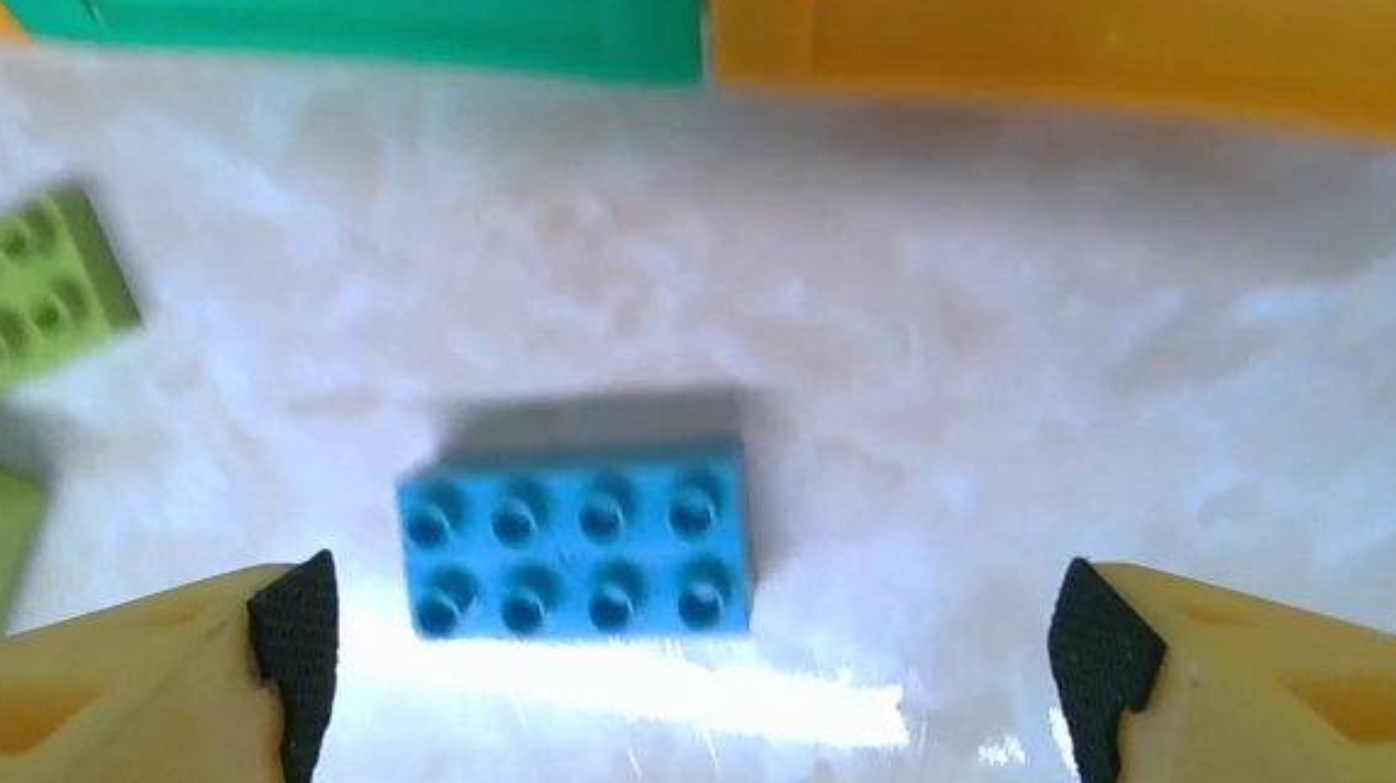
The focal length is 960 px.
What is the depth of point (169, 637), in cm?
7.3
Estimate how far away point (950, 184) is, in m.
0.181
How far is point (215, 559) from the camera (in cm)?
20.6
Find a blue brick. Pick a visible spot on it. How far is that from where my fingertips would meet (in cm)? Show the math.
Where the fingertips would meet: pixel (692, 612), depth ≈ 9.3 cm
Blue brick: pixel (552, 545), depth ≈ 17.5 cm
Ahead = object depth − fingertip depth = 17.5 − 9.3 = 8.2 cm
Right of the fingertips ≈ -2.5 cm
Down from the fingertips ≈ 1.9 cm
Total distance = √(ahead² + right² + down²) = √(8.2² + (-2.5)² + 1.9²) = 8.8 cm
